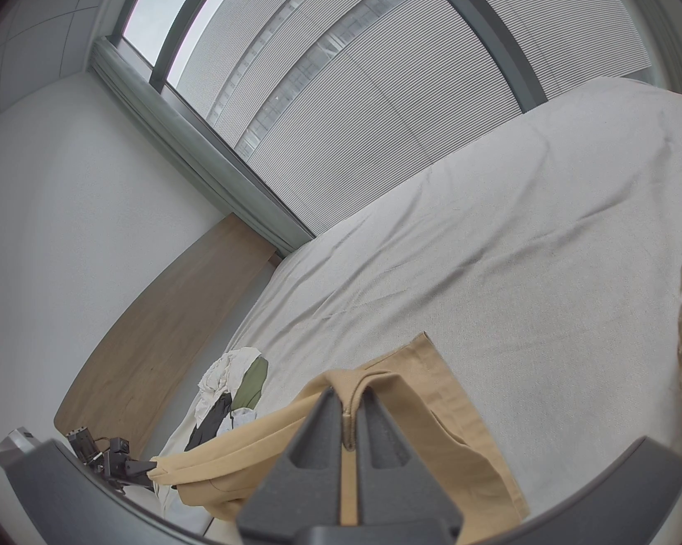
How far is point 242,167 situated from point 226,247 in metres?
0.49

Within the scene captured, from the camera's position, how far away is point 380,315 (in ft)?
1.22

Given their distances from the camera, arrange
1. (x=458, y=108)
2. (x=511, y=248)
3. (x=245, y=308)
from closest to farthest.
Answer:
(x=511, y=248) < (x=458, y=108) < (x=245, y=308)

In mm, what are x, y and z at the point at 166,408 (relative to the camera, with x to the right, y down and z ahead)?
(-749, 574, 661)

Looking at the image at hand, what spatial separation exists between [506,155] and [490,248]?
37.4 centimetres

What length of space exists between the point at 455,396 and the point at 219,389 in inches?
25.04

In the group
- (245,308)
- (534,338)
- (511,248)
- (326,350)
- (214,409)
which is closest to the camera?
(534,338)

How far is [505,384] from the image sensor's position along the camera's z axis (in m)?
0.16

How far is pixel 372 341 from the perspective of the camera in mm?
343

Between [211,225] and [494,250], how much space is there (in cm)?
144.6

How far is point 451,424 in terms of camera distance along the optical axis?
6.75 inches

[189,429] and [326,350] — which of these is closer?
[326,350]

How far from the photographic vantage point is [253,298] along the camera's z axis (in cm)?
119.6

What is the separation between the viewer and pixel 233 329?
1.04 meters

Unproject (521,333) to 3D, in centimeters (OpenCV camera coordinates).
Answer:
(19.4, 6.6, 18.2)

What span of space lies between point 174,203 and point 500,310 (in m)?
1.56

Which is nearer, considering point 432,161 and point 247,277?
point 432,161

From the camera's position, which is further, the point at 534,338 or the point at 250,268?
the point at 250,268

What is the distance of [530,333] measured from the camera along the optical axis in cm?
17.4

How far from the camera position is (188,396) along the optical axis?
747 mm

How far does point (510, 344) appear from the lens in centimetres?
18.5

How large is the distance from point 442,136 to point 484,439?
3.591ft

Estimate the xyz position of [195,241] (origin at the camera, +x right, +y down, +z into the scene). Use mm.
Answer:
(-853, -182, 1111)
